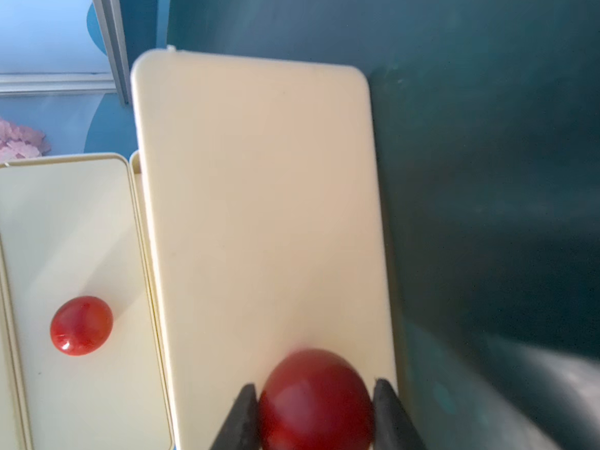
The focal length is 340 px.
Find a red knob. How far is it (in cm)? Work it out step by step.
Location: (315, 422)
Endpoints: (259, 420), (373, 420)
Size in pixels = 373 - 259 = 114 px
Physical size ≈ 2.6 cm
Depth = focal length · physical size / size in pixels = 340 · 2.6 / 114 = 7.8 cm
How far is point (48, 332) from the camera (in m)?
0.20
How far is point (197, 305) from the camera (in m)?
0.09
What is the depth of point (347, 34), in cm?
11.1
